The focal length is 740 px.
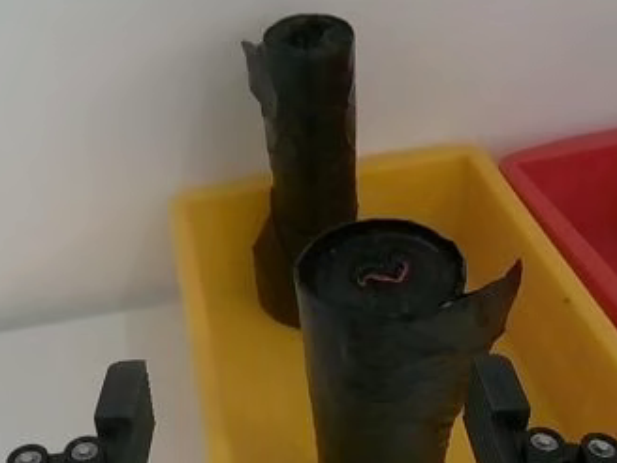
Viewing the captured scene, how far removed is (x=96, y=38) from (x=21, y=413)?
19.9 centimetres

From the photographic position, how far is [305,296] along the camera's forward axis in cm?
20.8

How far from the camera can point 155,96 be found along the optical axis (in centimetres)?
39.4

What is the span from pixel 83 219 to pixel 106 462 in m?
0.302

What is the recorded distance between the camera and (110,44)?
0.373 meters

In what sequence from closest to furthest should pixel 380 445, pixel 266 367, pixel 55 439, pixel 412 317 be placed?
pixel 412 317 < pixel 380 445 < pixel 55 439 < pixel 266 367

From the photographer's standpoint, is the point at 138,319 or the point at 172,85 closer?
the point at 172,85

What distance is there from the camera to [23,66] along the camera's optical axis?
36.9 centimetres

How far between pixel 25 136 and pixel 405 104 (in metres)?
0.206

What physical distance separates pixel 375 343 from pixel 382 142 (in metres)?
0.258

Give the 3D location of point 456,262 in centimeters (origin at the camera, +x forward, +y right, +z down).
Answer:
(22.2, 4.4, 1.0)

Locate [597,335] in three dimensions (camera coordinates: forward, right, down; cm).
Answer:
(31.6, 12.3, 4.5)

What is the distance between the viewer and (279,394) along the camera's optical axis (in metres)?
0.396

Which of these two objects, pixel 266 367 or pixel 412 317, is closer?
pixel 412 317

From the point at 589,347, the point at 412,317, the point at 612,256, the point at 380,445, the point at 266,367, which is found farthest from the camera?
the point at 612,256

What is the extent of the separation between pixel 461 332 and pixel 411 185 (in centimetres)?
25.3

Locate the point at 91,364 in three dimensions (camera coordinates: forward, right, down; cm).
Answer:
(41.9, -12.6, 7.7)

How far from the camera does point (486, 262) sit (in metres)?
0.427

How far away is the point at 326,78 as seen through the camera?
0.345 m

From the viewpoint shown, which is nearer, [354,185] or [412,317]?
[412,317]

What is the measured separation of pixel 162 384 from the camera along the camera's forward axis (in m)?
0.405

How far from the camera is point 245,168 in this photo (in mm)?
435

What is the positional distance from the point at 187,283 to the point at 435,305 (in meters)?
0.181
